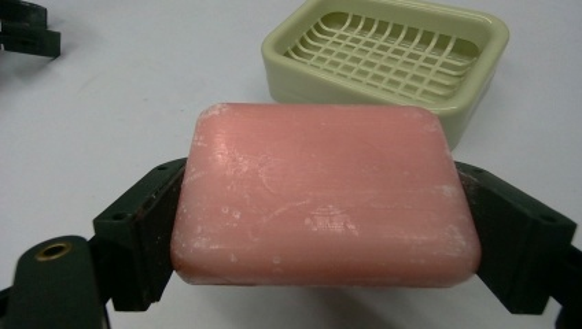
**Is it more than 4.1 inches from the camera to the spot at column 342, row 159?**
no

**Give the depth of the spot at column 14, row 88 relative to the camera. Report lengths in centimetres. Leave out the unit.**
26.2

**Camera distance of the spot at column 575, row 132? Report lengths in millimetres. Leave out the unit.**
149

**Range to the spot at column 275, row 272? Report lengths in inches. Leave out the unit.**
2.5

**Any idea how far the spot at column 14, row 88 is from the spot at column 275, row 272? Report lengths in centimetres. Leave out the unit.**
32.5

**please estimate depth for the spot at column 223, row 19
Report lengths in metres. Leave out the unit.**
0.267

